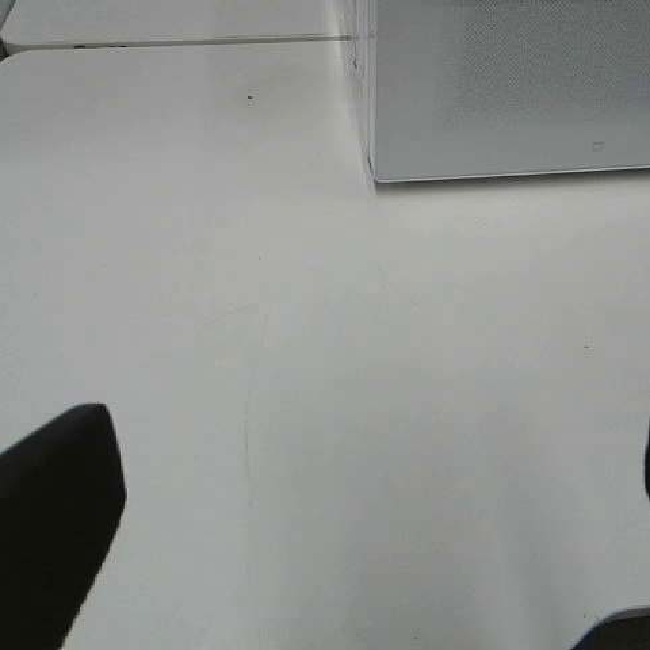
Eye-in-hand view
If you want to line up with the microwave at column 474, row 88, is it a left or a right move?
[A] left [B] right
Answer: [B] right
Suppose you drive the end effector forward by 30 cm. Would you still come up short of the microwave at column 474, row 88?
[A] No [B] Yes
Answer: [B] Yes
